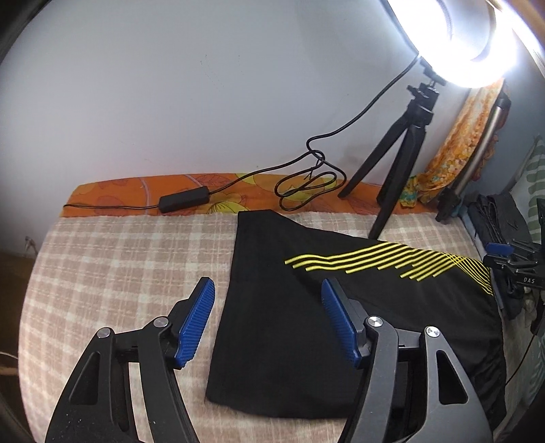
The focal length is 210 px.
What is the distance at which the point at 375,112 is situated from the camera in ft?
0.77

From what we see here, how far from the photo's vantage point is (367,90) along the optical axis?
0.21m

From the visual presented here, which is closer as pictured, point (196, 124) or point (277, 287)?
point (277, 287)

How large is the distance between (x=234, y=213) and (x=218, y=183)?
6.7cm

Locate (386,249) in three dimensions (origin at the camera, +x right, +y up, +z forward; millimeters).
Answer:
(154, -29, 241)

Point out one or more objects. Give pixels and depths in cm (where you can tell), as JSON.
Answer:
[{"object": "black pants", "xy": [401, 301], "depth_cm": 19.8}, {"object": "tan checked blanket", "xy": [119, 259], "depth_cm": 19.6}, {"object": "ring light", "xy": [456, 41]}]

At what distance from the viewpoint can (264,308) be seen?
0.18 meters

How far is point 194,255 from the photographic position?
0.702 feet

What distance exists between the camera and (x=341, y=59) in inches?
6.95

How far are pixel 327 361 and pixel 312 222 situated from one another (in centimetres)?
16.4

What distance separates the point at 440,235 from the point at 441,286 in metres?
0.11

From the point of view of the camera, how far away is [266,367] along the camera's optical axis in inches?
5.87

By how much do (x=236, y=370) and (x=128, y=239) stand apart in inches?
7.58

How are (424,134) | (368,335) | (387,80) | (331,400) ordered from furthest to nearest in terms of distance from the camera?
(387,80) > (424,134) > (331,400) > (368,335)

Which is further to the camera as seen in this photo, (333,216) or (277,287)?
(333,216)

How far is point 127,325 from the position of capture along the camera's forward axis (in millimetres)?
154

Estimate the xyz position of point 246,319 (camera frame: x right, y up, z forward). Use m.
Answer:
(-0.020, -0.084, 0.176)

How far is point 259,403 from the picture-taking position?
0.13m
